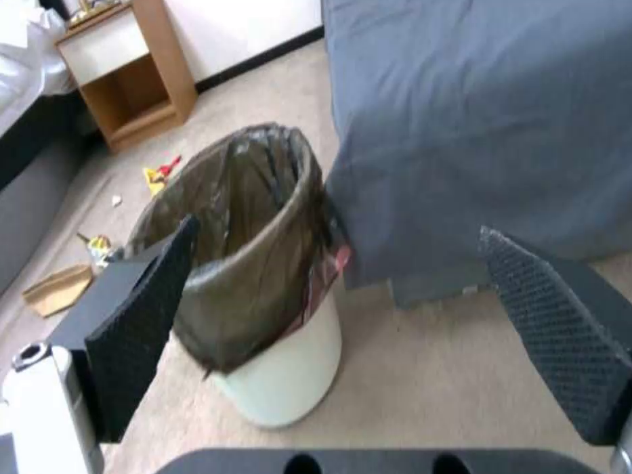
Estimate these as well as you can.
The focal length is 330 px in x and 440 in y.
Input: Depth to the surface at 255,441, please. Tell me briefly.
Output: Approximately 19.1 inches.
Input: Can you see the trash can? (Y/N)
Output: Y.
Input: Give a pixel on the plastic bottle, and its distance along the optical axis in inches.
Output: I'd need a view that shows the plastic bottle, and this one doesn't.
